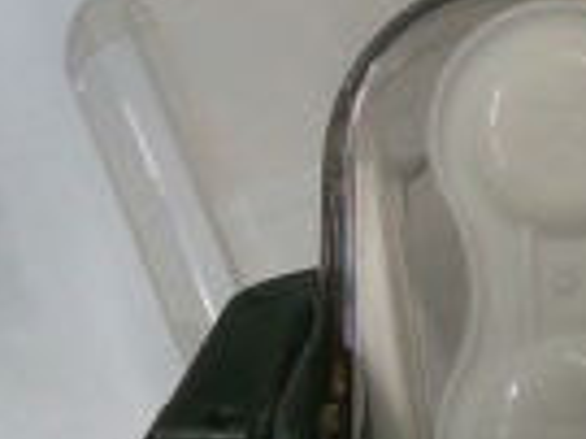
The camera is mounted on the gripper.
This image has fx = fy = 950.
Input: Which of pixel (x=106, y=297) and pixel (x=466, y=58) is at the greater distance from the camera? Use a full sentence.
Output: Between pixel (x=466, y=58) and pixel (x=106, y=297), the one that lies farther from the camera is pixel (x=106, y=297).
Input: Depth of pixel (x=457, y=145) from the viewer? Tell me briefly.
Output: Measured from the camera, pixel (x=457, y=145) is 3.1 inches away.
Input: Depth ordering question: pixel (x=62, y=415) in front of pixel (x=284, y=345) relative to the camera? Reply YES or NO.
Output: NO
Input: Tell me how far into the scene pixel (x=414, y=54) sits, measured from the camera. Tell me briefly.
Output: The distance from the camera to pixel (x=414, y=54) is 3.2 inches.
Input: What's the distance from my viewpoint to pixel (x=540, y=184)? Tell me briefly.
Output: The image puts pixel (x=540, y=184) at a depth of 3.0 inches.
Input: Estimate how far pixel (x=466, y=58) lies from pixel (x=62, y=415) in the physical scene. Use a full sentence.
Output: The vector from pixel (x=62, y=415) to pixel (x=466, y=58) has a length of 11.0 inches.
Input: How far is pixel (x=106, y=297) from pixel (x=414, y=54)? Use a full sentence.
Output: In the real scene, pixel (x=106, y=297) and pixel (x=414, y=54) are separated by 11.0 inches, point to point.
